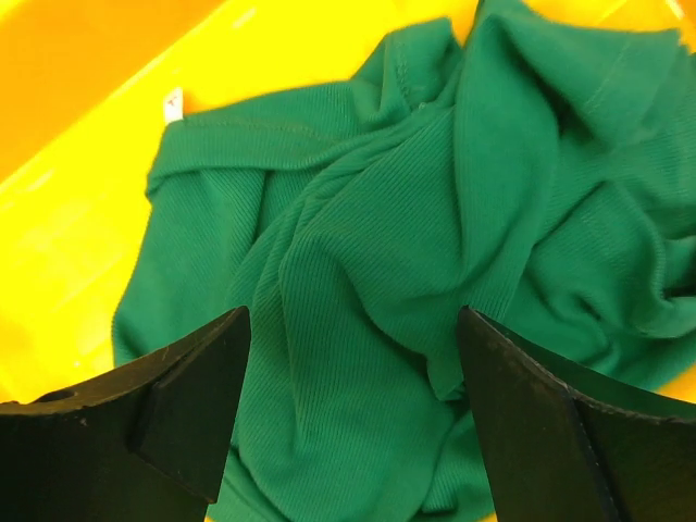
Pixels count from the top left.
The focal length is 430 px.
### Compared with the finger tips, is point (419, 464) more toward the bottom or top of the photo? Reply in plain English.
Point (419, 464) is nearer the bottom of the photo than the finger tips.

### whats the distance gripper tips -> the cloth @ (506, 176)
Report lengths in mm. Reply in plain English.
73 millimeters from the fingertips.

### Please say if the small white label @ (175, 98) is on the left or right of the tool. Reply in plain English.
The answer is left.

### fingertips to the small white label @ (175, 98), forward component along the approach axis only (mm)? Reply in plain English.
91 millimeters in the pointing direction.

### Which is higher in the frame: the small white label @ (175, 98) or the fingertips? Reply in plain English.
In the frame, the small white label @ (175, 98) appears higher than the fingertips.

